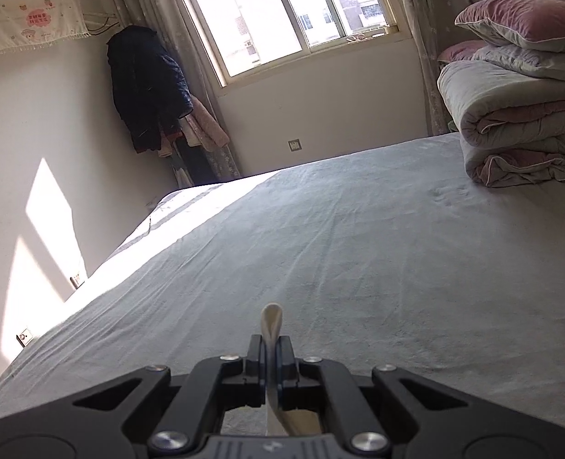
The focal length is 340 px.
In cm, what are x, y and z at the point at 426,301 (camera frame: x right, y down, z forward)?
(25.7, 12.3, 55.7)

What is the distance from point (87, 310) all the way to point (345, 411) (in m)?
1.169

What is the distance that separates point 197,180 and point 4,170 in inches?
60.90

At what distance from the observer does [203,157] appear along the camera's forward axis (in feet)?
8.585

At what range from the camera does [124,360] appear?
697 mm

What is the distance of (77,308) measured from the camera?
3.386 ft

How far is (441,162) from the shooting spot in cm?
104.2

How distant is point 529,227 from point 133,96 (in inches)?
95.80

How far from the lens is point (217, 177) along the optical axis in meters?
2.728

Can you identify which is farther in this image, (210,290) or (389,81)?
(389,81)

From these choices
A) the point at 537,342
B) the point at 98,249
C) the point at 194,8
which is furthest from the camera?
the point at 194,8

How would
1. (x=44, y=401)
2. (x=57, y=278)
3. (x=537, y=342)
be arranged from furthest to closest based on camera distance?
(x=57, y=278)
(x=44, y=401)
(x=537, y=342)

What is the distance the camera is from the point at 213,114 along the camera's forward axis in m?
2.521

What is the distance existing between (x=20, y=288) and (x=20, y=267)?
0.112 meters

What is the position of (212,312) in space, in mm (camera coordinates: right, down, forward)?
(-161, 190, 759)

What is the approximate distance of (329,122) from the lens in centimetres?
239.4

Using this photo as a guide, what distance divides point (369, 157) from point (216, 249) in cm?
72.3

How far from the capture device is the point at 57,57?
1736 mm

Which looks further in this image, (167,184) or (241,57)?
(167,184)

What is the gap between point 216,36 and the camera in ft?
7.721

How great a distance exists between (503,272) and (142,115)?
2365 mm

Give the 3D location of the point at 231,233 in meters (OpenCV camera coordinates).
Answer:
(-0.168, 0.013, 1.113)

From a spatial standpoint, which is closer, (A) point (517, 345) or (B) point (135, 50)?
(A) point (517, 345)
